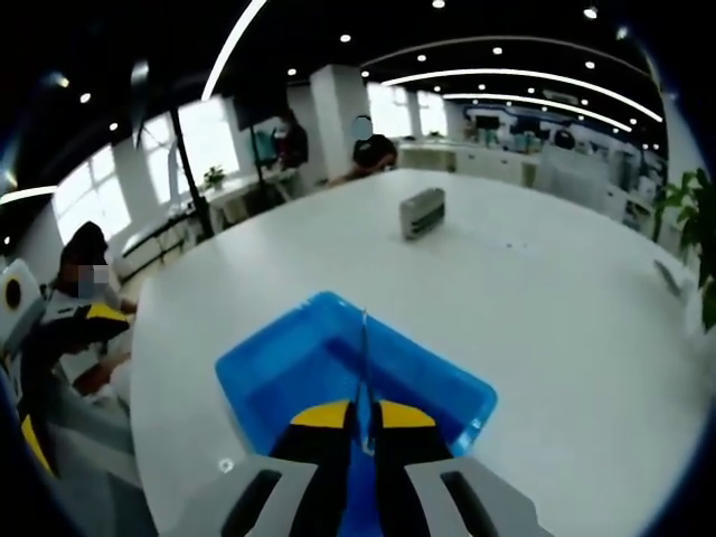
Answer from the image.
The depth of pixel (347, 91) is 2.80 metres.
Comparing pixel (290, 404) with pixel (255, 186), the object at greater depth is pixel (255, 186).
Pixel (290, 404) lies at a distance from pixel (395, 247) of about 0.29 metres.
